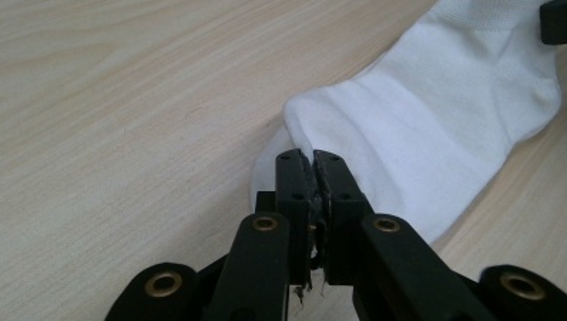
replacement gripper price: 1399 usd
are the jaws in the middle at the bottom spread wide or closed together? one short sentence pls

the jaws are closed together, or very nearly so.

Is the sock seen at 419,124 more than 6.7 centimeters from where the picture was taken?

yep

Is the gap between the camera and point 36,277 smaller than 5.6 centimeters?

nope

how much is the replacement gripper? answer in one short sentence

the replacement gripper costs 1399 usd.

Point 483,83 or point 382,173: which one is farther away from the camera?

point 483,83

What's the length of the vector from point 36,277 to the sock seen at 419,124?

about 18.0 centimeters

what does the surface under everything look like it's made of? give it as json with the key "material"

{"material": "wood or wood-look laminate"}

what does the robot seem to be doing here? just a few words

handling or folding a sock

